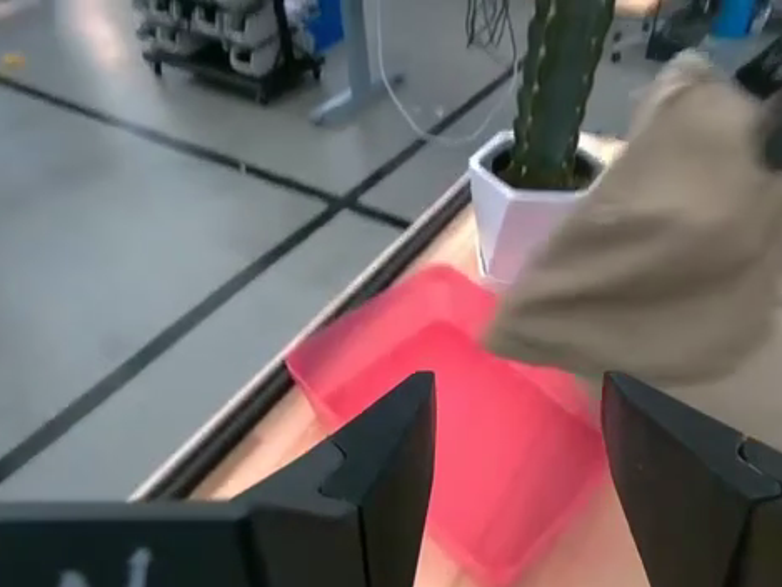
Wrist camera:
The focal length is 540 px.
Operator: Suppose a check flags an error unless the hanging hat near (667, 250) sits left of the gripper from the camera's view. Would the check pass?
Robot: No.
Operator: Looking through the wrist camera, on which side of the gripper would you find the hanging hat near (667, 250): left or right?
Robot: Right.
